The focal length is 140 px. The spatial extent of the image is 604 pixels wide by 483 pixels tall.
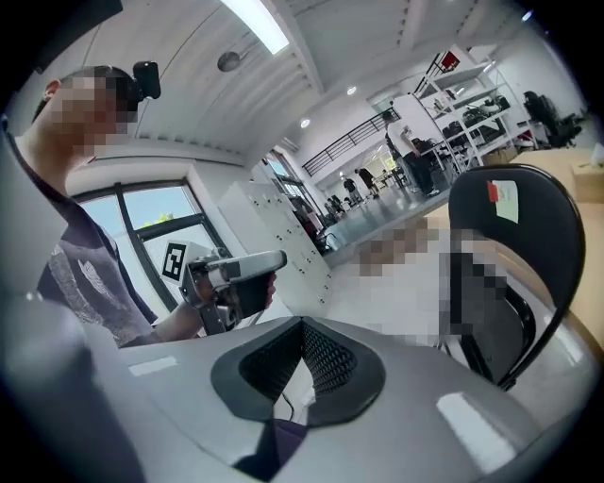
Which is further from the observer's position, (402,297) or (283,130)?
(283,130)

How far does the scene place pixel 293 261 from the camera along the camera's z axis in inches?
60.33

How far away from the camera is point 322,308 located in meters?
1.562

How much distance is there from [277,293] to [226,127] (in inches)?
96.31

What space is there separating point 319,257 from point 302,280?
76.9 cm

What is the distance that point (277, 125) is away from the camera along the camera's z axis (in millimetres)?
2007

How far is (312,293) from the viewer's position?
5.069 feet

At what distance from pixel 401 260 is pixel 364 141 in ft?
20.913

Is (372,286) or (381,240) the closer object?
(372,286)

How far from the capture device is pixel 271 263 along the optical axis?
18.8 centimetres

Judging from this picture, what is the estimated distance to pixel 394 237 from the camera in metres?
1.903

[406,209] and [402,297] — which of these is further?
[406,209]

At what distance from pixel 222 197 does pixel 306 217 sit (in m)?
1.798

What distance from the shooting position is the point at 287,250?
153.9cm

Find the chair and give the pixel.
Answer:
[513, 247]

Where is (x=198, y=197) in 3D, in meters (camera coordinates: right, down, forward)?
(-1.344, -0.626, 1.574)

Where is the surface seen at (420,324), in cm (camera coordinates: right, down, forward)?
(87.2, 58.5, 79.1)

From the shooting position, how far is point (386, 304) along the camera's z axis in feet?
3.915
